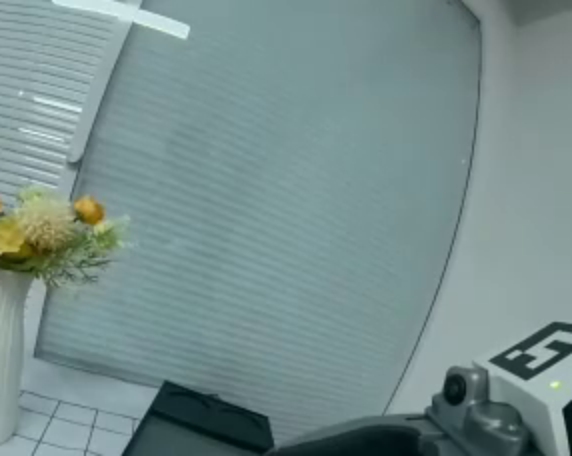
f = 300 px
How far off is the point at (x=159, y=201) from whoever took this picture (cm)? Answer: 61.8 cm.
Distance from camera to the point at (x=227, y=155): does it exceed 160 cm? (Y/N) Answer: N.
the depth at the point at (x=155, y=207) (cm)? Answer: 61.3 cm.
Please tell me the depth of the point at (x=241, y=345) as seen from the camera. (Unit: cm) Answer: 69.3 cm.
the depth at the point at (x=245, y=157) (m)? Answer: 0.717 m.
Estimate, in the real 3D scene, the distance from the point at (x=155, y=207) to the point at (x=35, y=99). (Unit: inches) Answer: 14.1 in.
